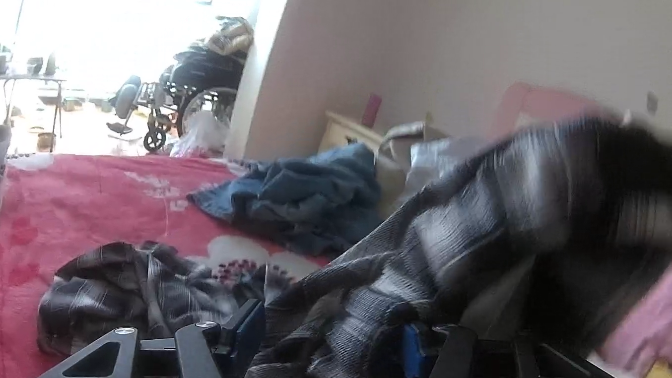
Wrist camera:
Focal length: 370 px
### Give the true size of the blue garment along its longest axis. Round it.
11 inches

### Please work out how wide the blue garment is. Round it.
7 inches

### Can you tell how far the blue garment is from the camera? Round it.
24 inches

